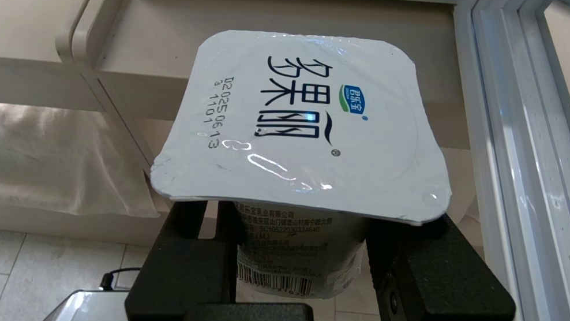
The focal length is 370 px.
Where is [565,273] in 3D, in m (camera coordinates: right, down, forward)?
(0.157, 0.063, 0.218)

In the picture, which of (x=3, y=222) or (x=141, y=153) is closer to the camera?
(x=141, y=153)

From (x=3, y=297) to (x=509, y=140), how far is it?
135.6 cm

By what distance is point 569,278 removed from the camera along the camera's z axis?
0.710 ft

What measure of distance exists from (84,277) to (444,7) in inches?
46.17

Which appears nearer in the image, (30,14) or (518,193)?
(518,193)

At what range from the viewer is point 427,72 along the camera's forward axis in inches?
14.49

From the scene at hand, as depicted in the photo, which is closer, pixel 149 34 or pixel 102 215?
pixel 149 34

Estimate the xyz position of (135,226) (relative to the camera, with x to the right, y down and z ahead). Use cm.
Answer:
(-38.5, 16.7, 93.8)

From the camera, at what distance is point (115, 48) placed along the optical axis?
35.7 cm

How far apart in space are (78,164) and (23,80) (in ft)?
1.309

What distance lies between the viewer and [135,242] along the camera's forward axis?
109.7 cm

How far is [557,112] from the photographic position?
26.8 centimetres

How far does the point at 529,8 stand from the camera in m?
0.310

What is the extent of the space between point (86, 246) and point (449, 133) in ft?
3.661

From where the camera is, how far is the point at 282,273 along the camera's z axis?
4.43 inches

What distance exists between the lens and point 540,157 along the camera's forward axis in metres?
0.253
